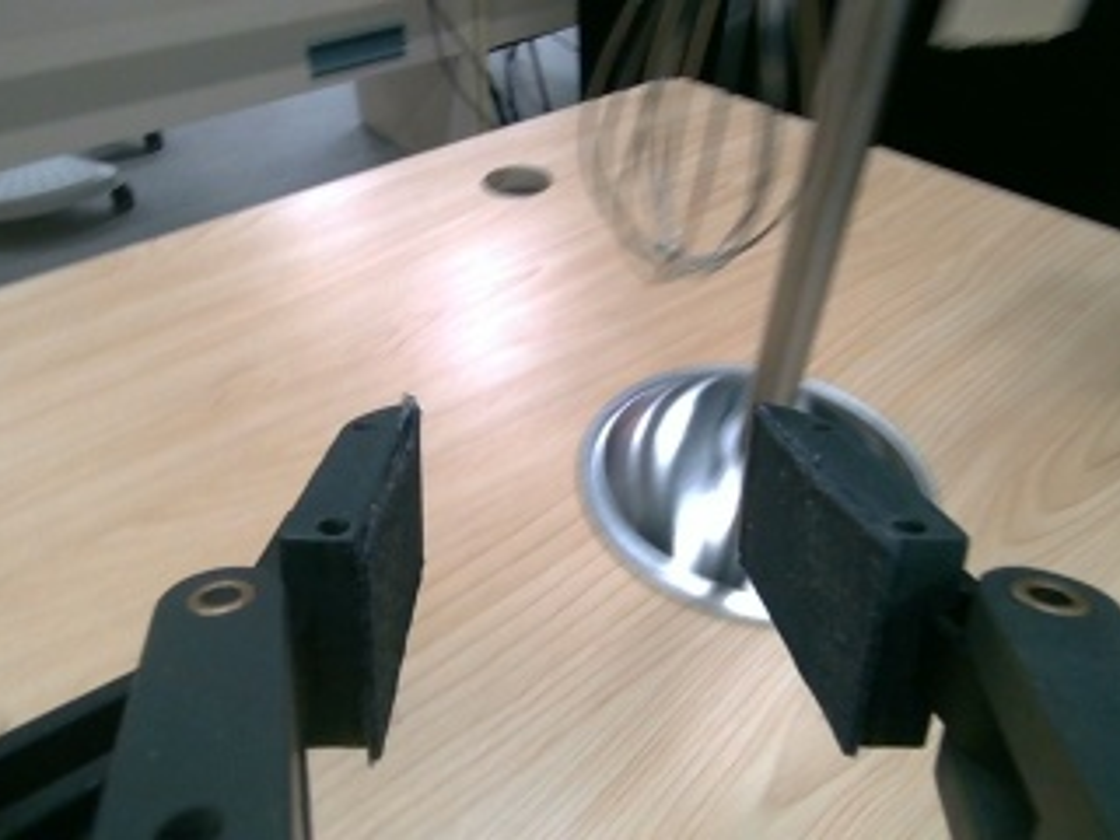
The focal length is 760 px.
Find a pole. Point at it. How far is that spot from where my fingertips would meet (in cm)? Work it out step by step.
Where the fingertips would meet: at (569, 470), depth: about 11.4 cm
Pole: at (820, 211), depth: about 23.6 cm
Forward = object depth - fingertip depth = 23.6 - 11.4 = 12.2 cm
Right of the fingertips: about 8.9 cm
Down from the fingertips: about -7.3 cm
Total distance = sqrt(forward^2 + right^2 + down^2) = sqrt(12.2^2 + 8.9^2 + (-7.3)^2) = 16.8 cm
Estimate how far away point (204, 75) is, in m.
1.336
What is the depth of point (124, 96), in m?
1.280
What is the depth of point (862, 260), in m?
0.457
